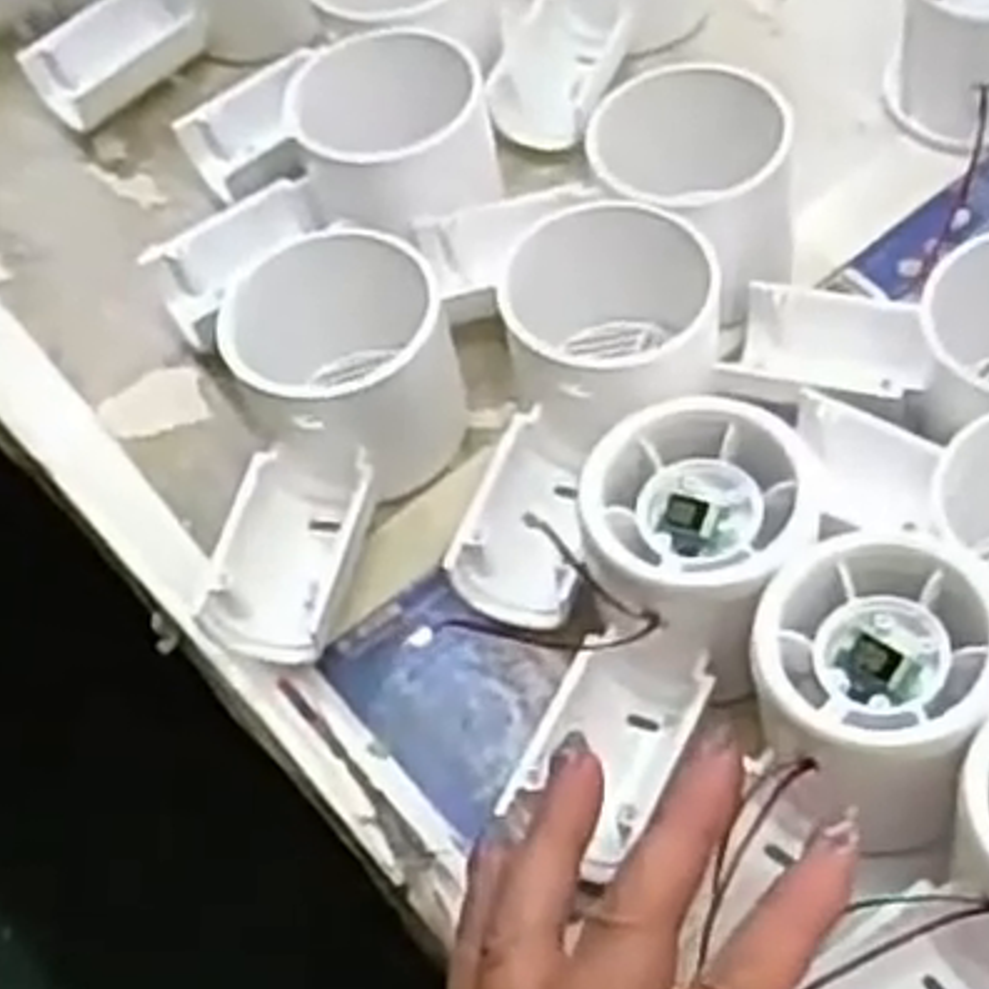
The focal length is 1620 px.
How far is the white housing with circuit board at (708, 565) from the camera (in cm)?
41.2
